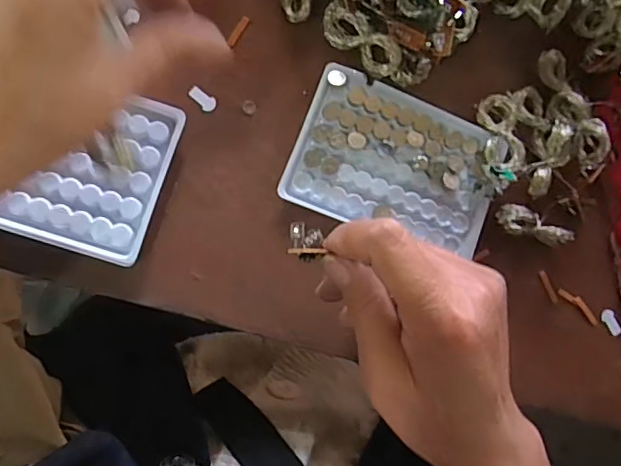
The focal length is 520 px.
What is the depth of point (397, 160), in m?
0.324
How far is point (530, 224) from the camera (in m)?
0.325
